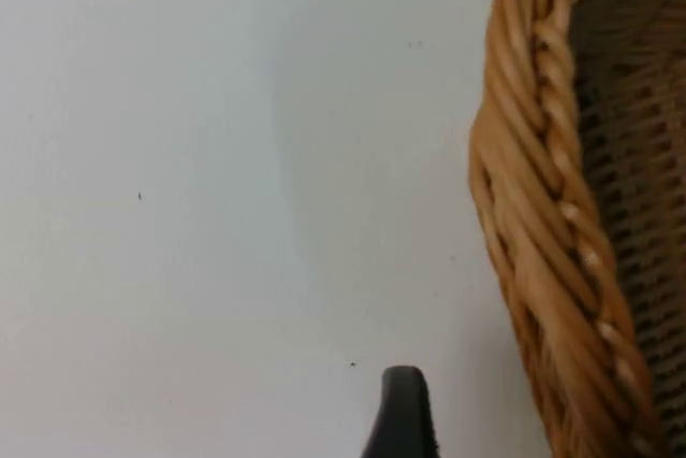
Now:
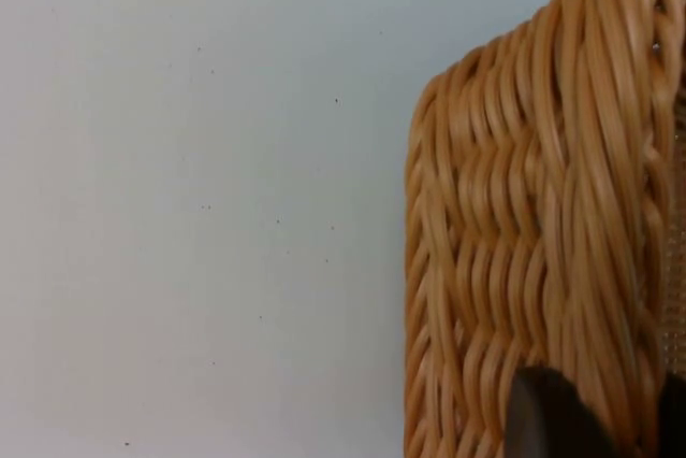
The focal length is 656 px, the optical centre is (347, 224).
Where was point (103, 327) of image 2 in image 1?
[294, 210]
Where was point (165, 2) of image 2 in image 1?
out of view
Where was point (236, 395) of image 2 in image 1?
[485, 294]
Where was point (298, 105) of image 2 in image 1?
out of view
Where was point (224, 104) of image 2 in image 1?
out of view
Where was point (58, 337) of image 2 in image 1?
[239, 225]
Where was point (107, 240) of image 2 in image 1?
[284, 92]
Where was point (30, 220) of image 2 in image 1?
[182, 73]
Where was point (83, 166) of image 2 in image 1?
out of view
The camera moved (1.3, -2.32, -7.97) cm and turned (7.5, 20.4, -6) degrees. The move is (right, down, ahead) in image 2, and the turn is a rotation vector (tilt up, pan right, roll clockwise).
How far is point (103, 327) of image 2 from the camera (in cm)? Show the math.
Same point in image 1: (294, 210)
Lens distortion: small
Corrected for the turn = (294, 210) rotated by (-7.5, -20.4, 6) degrees = (37, 281)
Shift in x = 37 - 103 = -66 px
Pixels from centre = 37 - 347 = -310 px
Depth = (focal length · move right - pixels from centre · move ahead) / shift = (656 · 1.3 - (-310) · (-7.97)) / (-66) = (852.8 - 2470.7) / (-66) = -1617.9 / (-66) = 24.5 cm
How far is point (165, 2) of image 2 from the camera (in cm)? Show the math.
Same point in image 1: out of view, so can't triangulate
Estimated depth ≈ 26.2 cm
